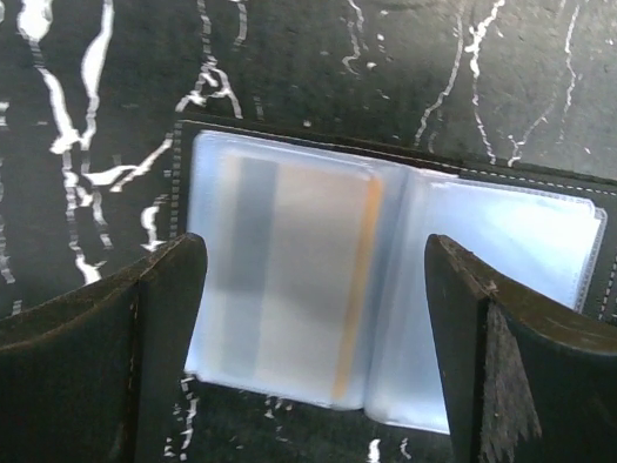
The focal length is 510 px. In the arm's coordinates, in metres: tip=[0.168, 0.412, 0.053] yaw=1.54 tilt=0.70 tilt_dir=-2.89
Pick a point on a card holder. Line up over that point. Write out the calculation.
Card holder: at (314, 210)
Where the gripper would land: (336, 216)
Gap right in the picture ≈ -0.007 m
Gap up in the picture ≈ 0.002 m
Picture right, in the arm's axes = (cos(yaw), sin(yaw)) = (cos(1.54), sin(1.54)) = (0.031, 1.000)
Picture up, in the arm's axes = (-sin(yaw), cos(yaw)) = (-1.000, 0.031)
Move = gap right * picture right + gap up * picture up = -0.007 * (0.031, 1.000) + 0.002 * (-1.000, 0.031) = (-0.002, -0.007) m
Goal = tip + move = (0.168, 0.412) + (-0.002, -0.007) = (0.166, 0.405) m
Length of the move = sqrt((-0.002)^2 + (-0.007)^2) = 0.007 m
Lined up already (within 0.02 m)? 0.007 < 0.02, so yes
